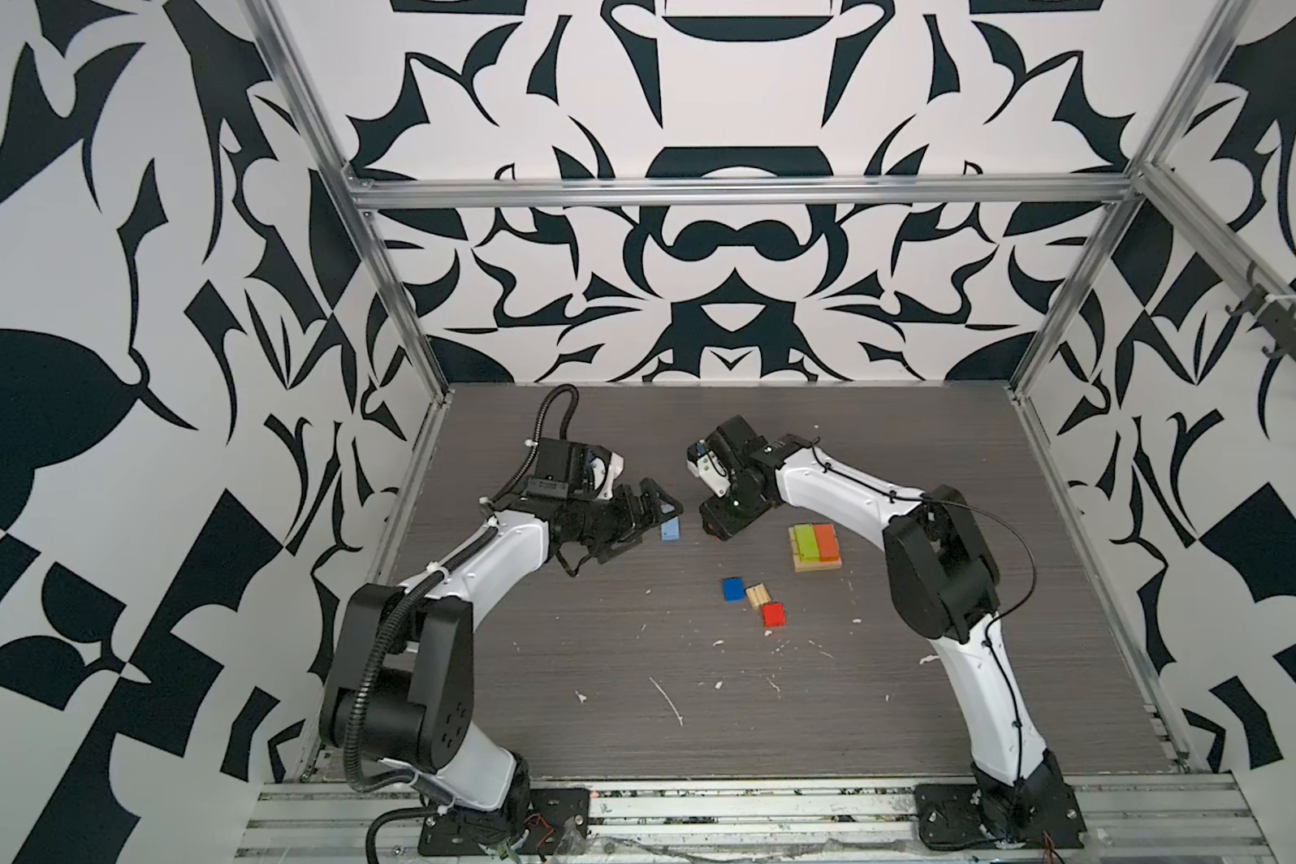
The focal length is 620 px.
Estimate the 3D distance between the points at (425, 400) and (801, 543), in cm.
82.5
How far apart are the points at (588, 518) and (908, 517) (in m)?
0.386
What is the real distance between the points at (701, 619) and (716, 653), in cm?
5.3
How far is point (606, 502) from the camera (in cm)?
81.4
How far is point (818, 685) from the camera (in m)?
0.866
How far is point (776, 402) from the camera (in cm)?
125.1
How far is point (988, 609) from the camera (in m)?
0.615
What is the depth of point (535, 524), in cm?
63.8
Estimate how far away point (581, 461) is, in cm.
76.1
